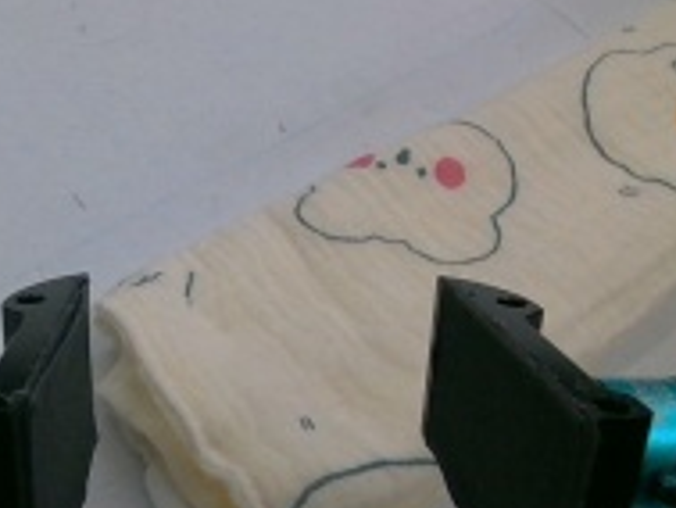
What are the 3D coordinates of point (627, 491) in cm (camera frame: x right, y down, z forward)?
(2.5, 2.2, 7.5)

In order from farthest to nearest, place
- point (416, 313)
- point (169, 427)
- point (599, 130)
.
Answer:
point (599, 130)
point (416, 313)
point (169, 427)

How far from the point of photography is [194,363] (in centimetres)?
14.7

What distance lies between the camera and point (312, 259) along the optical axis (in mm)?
176

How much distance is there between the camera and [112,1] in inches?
9.82

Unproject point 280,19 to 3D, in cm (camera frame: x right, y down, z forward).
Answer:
(-2.0, -7.8, 26.4)

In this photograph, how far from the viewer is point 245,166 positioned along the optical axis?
218 mm

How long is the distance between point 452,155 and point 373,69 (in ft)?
0.22

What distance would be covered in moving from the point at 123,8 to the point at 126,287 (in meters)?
0.13

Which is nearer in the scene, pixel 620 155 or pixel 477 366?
pixel 477 366

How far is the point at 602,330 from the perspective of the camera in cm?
18.1

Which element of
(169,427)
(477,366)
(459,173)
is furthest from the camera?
(459,173)

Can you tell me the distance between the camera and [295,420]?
142mm

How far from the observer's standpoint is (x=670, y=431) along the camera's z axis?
0.08m

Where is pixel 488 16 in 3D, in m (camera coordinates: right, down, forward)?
(0.051, -0.084, 0.294)

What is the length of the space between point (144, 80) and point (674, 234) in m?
0.15

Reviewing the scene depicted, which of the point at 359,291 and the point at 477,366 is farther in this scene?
the point at 359,291

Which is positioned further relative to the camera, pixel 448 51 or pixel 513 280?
pixel 448 51

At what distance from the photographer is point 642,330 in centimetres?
21.8

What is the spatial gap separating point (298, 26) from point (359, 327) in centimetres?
13.5

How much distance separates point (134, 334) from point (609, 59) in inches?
6.48

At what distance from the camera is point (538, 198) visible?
200 mm

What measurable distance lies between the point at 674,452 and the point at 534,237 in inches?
4.50
